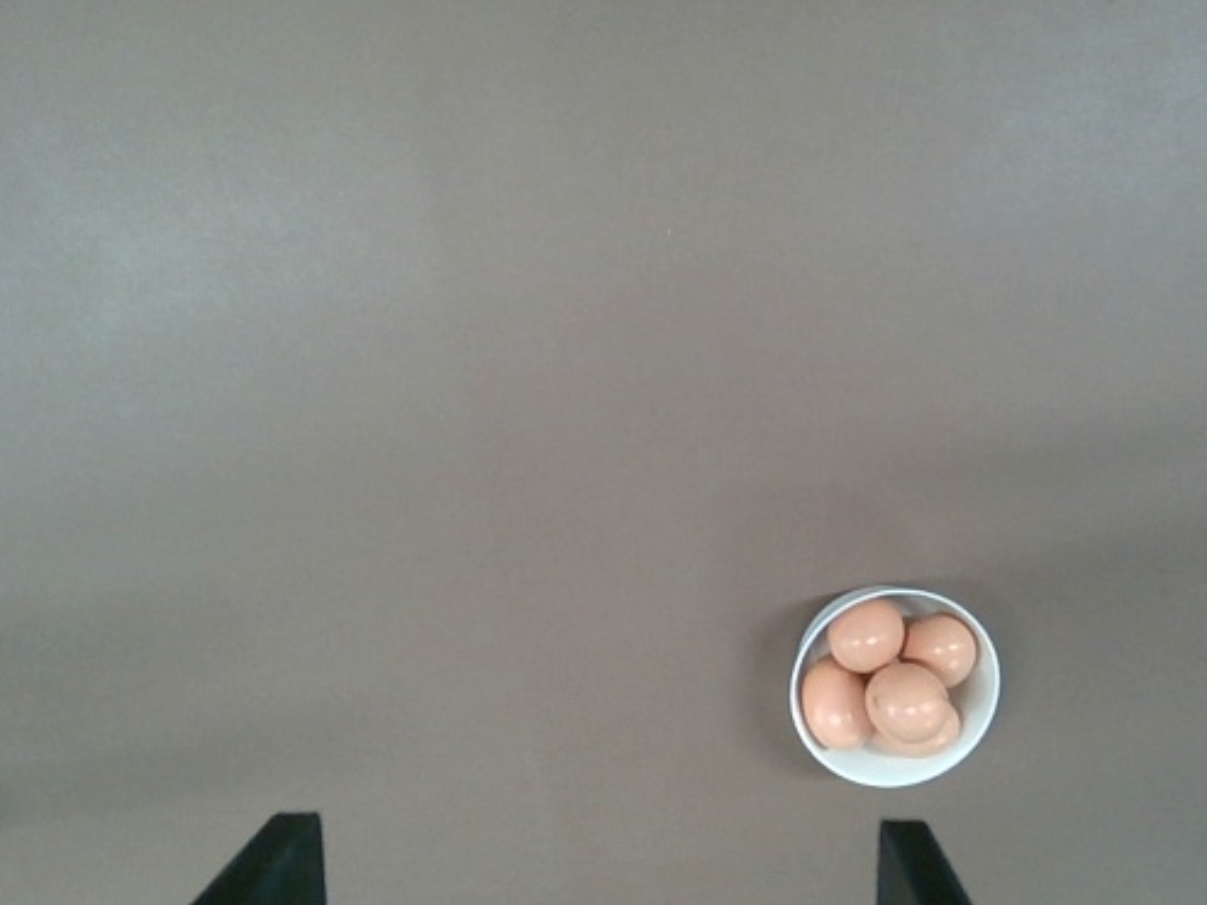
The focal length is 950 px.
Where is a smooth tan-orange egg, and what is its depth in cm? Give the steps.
Location: (939, 640)
Edges: (909, 624), (971, 664)
Span in the image = sqrt((971 - 909)**2 + (664 - 624)**2) = 74 px
Actual span ~ 3.9 cm
Depth = focal length * actual span / span in the image = 950 * 3.9 / 74 = 50.1 cm
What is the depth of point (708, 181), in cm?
51.4
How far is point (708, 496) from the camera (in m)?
0.55
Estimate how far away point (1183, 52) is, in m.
0.51
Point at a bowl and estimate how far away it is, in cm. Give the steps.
Location: (864, 767)
Edges: (791, 686), (998, 686)
Span in the image = 998 - 791 = 207 px
Actual span ~ 11.6 cm
Depth = focal length * actual span / span in the image = 950 * 11.6 / 207 = 53.2 cm
